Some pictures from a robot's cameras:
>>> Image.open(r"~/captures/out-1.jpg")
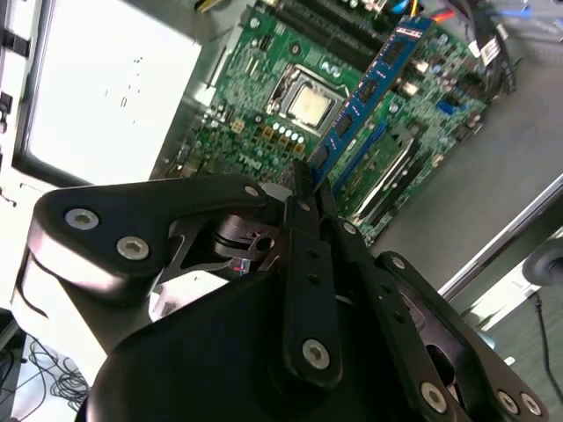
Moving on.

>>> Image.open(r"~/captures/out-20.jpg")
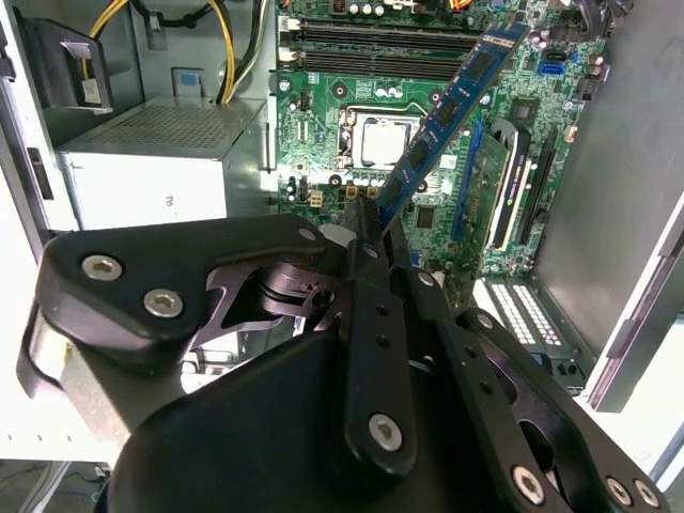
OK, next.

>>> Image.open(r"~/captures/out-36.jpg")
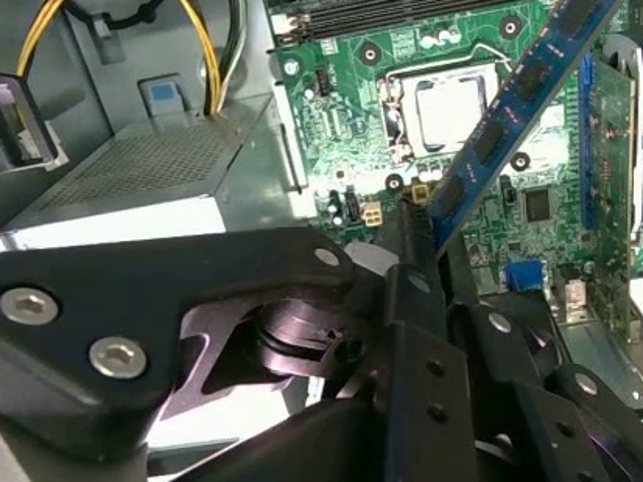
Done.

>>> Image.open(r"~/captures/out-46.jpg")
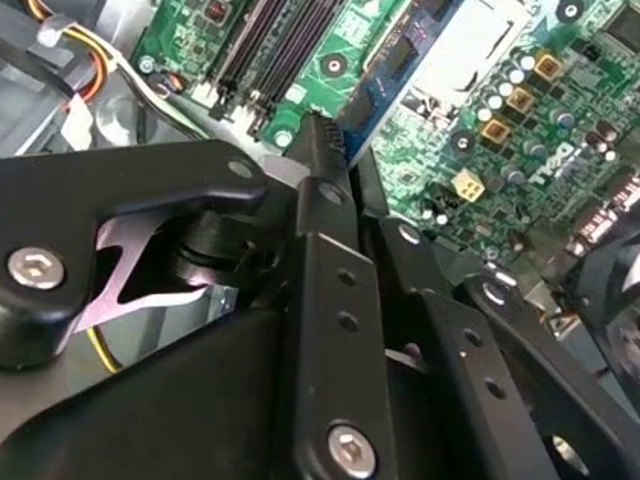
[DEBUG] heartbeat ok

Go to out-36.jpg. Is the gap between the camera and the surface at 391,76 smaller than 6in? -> no
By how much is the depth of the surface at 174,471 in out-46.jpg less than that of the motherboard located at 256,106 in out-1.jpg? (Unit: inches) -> 11.2in
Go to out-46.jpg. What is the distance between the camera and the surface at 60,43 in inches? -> 9.4in
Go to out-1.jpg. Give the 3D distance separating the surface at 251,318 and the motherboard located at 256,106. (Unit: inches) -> 11.8in
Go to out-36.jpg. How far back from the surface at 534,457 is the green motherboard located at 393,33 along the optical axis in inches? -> 9.6in
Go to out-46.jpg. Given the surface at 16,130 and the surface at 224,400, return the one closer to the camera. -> the surface at 224,400
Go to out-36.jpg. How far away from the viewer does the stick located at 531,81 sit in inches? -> 6.0in
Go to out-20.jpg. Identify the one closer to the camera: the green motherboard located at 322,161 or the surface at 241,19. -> the surface at 241,19
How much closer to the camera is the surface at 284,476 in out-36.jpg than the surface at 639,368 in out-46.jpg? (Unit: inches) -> 6.5in
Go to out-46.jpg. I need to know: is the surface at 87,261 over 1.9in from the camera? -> yes
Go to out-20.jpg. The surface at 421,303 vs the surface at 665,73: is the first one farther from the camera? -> no
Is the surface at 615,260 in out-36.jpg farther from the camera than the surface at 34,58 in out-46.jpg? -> yes
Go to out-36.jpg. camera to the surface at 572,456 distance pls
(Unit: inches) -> 3.3in
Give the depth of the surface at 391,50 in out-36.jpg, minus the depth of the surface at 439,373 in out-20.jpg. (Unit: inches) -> 9.5in
